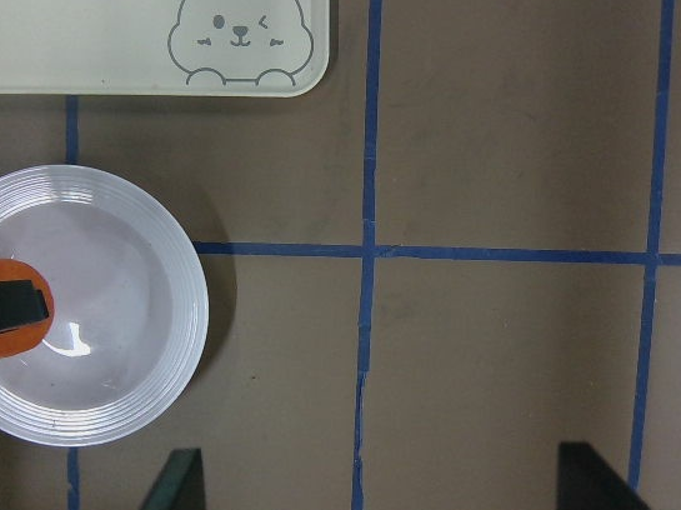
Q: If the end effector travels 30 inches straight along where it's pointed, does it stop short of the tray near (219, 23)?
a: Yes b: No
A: b
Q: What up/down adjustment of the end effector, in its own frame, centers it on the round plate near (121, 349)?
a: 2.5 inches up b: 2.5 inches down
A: b
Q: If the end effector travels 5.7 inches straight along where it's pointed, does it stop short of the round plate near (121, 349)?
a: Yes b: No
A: a
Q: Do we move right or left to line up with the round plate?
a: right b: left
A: b
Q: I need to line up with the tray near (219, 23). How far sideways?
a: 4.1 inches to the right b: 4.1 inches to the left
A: b
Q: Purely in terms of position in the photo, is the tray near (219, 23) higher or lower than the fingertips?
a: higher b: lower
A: a
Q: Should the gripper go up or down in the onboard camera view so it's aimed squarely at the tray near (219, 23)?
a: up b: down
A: a
